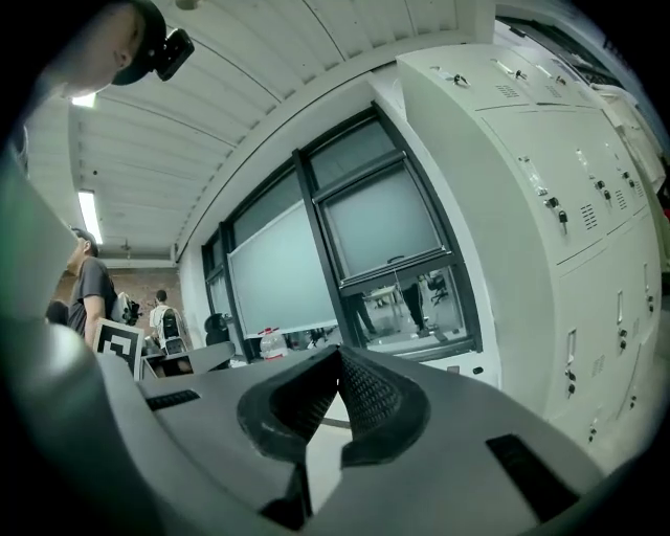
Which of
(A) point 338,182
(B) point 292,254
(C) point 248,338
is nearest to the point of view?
(A) point 338,182

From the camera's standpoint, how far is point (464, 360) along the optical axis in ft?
2.49

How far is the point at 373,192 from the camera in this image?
46.11 inches

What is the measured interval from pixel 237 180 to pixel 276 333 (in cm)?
177.4

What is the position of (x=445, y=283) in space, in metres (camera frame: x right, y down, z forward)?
(0.776, 0.101, 1.003)

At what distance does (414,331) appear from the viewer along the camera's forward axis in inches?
43.50

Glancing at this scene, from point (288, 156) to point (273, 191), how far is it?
458 mm

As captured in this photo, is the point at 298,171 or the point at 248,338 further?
the point at 248,338

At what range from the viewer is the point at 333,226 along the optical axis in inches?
52.00

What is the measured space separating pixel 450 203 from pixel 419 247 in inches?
15.26

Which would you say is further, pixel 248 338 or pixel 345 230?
pixel 248 338

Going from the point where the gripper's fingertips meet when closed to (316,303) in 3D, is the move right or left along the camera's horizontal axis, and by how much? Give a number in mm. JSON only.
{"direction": "left", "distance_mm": 176}

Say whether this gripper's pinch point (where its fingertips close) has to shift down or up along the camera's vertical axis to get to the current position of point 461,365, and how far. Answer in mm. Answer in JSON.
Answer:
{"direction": "down", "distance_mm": 543}

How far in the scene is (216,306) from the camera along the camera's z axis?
2.30m

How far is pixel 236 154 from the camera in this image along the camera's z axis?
54.33 inches

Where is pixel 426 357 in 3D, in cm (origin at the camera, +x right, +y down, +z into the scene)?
(64.5, 63.8, 96.5)

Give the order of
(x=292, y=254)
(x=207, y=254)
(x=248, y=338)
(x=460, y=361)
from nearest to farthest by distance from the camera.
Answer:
1. (x=460, y=361)
2. (x=292, y=254)
3. (x=248, y=338)
4. (x=207, y=254)

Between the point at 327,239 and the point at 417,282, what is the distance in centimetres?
76.8

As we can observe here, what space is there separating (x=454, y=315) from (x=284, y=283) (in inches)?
60.39

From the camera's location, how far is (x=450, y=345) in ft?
3.00

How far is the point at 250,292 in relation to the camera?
1.84 m

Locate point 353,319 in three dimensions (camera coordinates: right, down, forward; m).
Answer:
(0.129, 0.403, 1.218)

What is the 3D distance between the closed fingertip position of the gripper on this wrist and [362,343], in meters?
1.29

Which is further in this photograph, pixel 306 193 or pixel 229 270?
pixel 229 270

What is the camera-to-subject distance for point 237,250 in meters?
1.98

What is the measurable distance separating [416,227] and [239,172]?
1.89 meters

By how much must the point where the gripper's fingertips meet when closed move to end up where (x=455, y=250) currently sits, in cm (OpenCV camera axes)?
(73.5, -16.6, 72.7)
